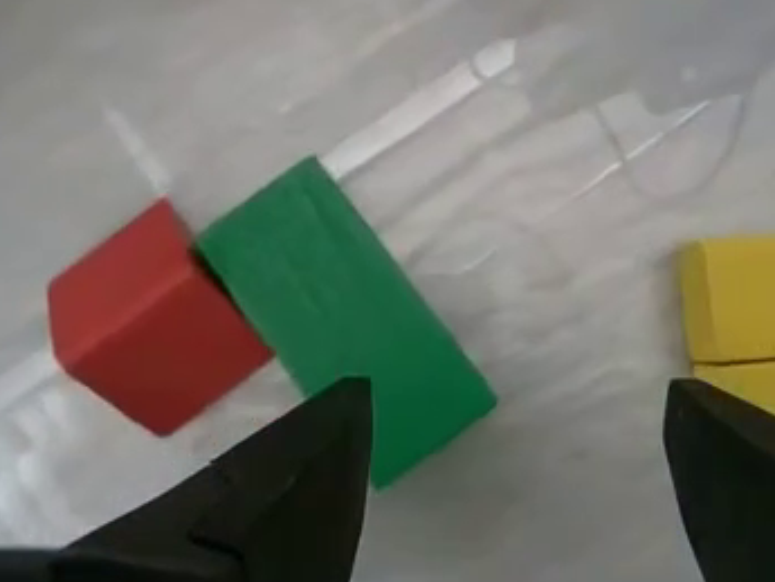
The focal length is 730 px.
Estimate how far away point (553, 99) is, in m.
0.156
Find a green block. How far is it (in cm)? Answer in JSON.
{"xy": [293, 250], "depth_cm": 13.8}
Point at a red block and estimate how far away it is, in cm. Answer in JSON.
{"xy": [158, 342], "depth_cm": 13.6}
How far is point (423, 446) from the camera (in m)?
0.137
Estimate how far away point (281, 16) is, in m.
0.156
